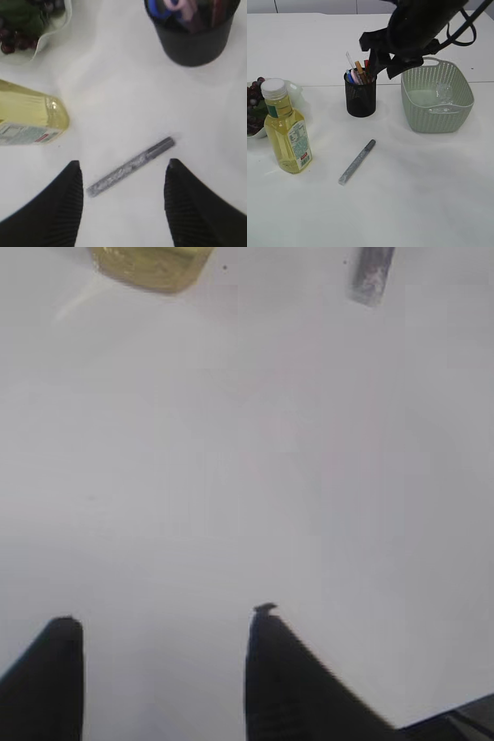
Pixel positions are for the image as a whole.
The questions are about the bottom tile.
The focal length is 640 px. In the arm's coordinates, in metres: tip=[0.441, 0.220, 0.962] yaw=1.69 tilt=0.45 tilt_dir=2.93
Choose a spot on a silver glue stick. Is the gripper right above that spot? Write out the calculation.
Silver glue stick: pixel (375, 252)
Spot straight below the gripper: (98, 580)
Error right in the image ≈ 0.142 m
Error up in the image ≈ 0.171 m
Image right, in the arm's axes = (cos(yaw), sin(yaw)) = (cos(1.69), sin(1.69)) = (-0.119, 0.993)
Image up, in the arm's axes = (-sin(yaw), cos(yaw)) = (-0.993, -0.119)
Move = error right · image right + error up · image up = 0.142 · (-0.119, 0.993) + 0.171 · (-0.993, -0.119) = (-0.187, 0.121) m
Target = tip + move = (0.441, 0.220) + (-0.187, 0.121) = (0.254, 0.341) m
Length of the move = √((-0.187)² + 0.121²) = 0.223 m
Lined up (within 0.02 m)? 0.223 ≥ 0.02, so no
